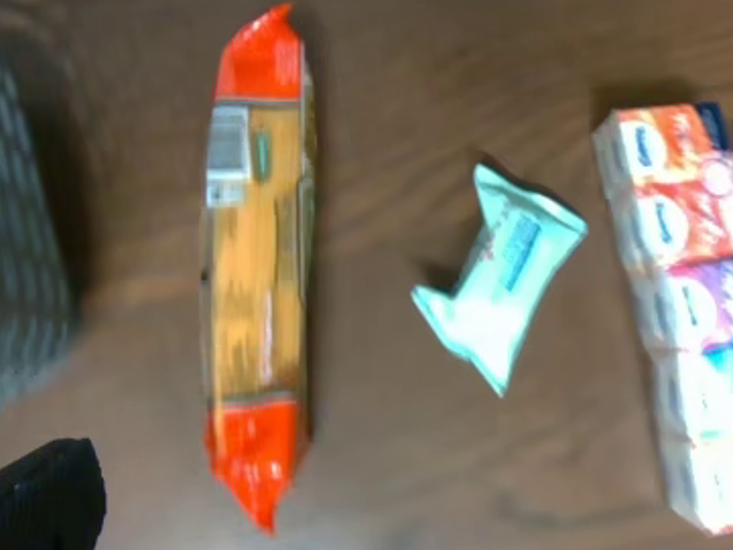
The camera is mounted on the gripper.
estimated depth of pixel (173, 453) (m): 0.44
distance camera to pixel (181, 254) (m): 0.46
camera range to pixel (200, 29) (m): 0.48
depth to pixel (439, 197) (m): 0.46
